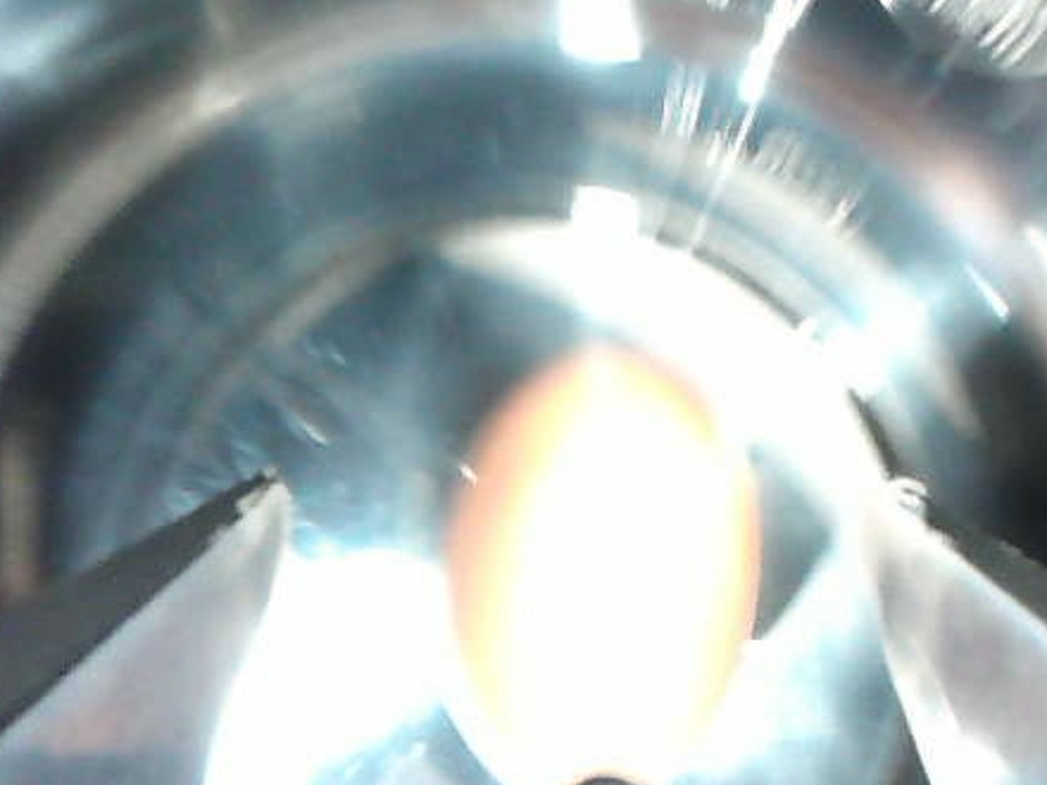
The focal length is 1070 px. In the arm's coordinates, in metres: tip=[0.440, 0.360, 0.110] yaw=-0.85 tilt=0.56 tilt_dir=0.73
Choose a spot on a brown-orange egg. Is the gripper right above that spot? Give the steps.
Brown-orange egg: at (603, 560)
Spot straight below the gripper: (591, 500)
Error right in the picture ~ 0.002 m
Error up in the picture ~ -0.010 m
Picture right, in the arm's axes = (cos(yaw), sin(yaw)) = (cos(-0.85), sin(-0.85)) = (0.660, -0.751)
Picture up, in the arm's axes = (-sin(yaw), cos(yaw)) = (0.751, 0.660)
Move = error right * picture right + error up * picture up = 0.002 * (0.660, -0.751) + (-0.010) * (0.751, 0.660) = (-0.006, -0.008) m
Target = tip + move = (0.440, 0.360) + (-0.006, -0.008) = (0.434, 0.352) m
Length of the move = sqrt((-0.006)**2 + (-0.008)**2) = 0.010 m
Lined up (within 0.02 m)? 0.010 < 0.02, so yes
